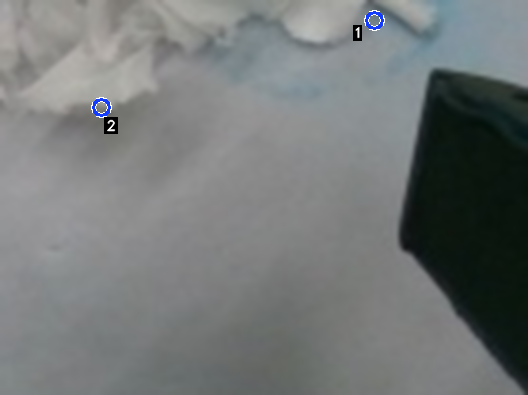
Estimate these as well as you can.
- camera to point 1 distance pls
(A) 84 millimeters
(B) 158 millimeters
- (B) 158 millimeters
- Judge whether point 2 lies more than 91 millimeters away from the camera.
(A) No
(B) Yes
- (B) Yes
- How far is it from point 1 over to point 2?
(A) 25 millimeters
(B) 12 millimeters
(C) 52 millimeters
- (C) 52 millimeters
